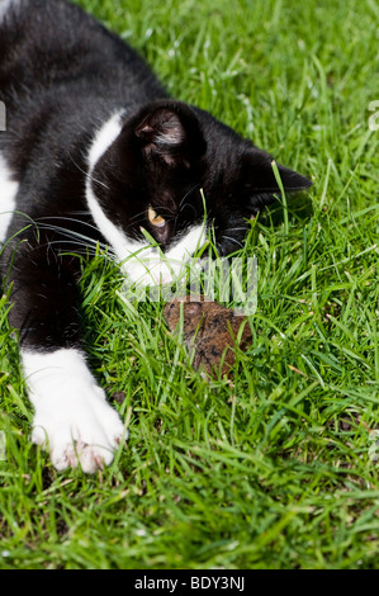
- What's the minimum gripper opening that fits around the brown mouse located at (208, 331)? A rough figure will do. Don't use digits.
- Four centimetres.
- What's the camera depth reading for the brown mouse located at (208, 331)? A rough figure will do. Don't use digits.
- Forty-six centimetres.
